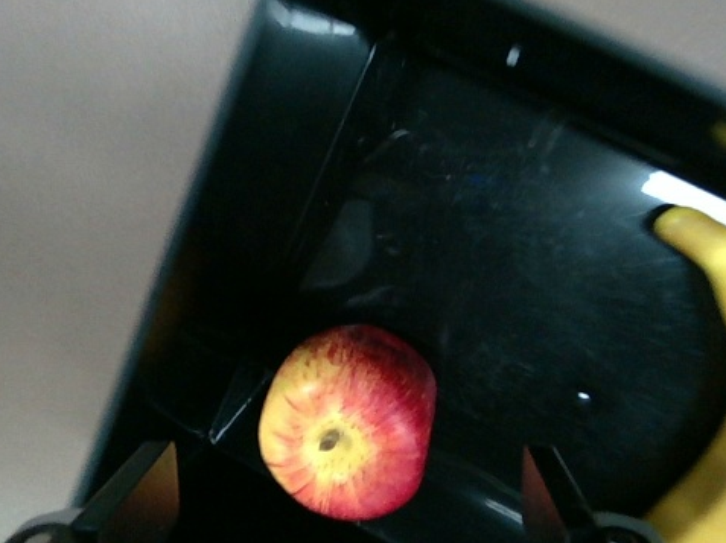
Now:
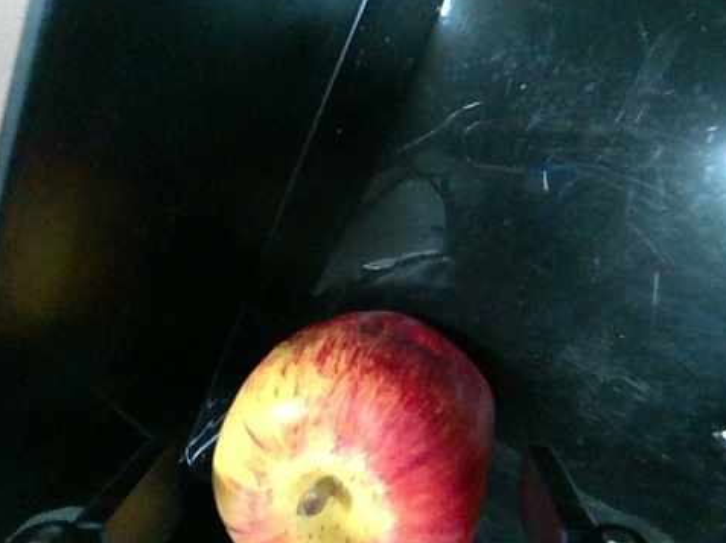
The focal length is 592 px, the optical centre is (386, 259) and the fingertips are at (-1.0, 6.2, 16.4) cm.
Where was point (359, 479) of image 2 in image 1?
[357, 426]
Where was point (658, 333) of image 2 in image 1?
[537, 332]
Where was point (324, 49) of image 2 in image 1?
[329, 127]
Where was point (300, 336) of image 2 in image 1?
[312, 342]
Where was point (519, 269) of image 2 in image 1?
[449, 295]
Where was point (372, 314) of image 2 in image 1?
[354, 326]
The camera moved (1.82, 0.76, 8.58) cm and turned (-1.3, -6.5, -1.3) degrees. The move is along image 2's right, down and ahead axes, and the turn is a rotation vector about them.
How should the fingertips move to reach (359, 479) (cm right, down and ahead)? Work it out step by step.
Same point in image 1: (357, 426)
Lens distortion: small
Without the rotation = (357, 426) rotated by (1.3, 6.5, 1.3) degrees = (421, 412)
Parallax in y = 412 - 479 = -67 px
Pixels from centre = 412 - 259 = 153 px
Depth = (focal length * move down - pixels from centre * move ahead) / parallax = (592 * 0.76 - 153 * 8.58) / (-67) = (449.92 - 1312.74) / (-67) = -862.82 / (-67) = 12.9 cm
Right of the camera = (x - centre x) * depth / focal length = (359 - 386) * 12.9 / 592 = -0.6 cm
Down from the camera = (y - centre y) * depth / focal length = (479 - 259) * 12.9 / 592 = 4.8 cm
From the fingertips = (right, down, depth) - fingertips = (-0.6, 4.8, 12.9) - (-1.0, 6.2, 16.4) = (0.4, -1.4, -3.5) cm
Between the fingers? maybe
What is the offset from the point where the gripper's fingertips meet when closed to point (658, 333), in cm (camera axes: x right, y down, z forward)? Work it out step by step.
Same point in image 1: (537, 332)
Lens distortion: small
Without the rotation = (537, 332) rotated by (1.3, 6.5, 1.3) degrees = (609, 325)
Parallax in x = 609 - 658 = -49 px
Pixels from centre = 609 - 386 = 223 px
Depth = (focal length * move right - pixels from centre * move ahead) / parallax = (592 * 1.82 - 223 * 8.58) / (-49) = (1077.44 - 1913.34) / (-49) = -835.9 / (-49) = 17.1 cm
Right of the camera = (x - centre x) * depth / focal length = (658 - 386) * 17.1 / 592 = 7.9 cm
Down from the camera = (y - centre y) * depth / focal length = (333 - 259) * 17.1 / 592 = 2.1 cm
From the fingertips = (right, down, depth) - fingertips = (7.9, 2.1, 17.1) - (-1.0, 6.2, 16.4) = (8.9, -4.1, 0.7) cm
Between the fingers? no
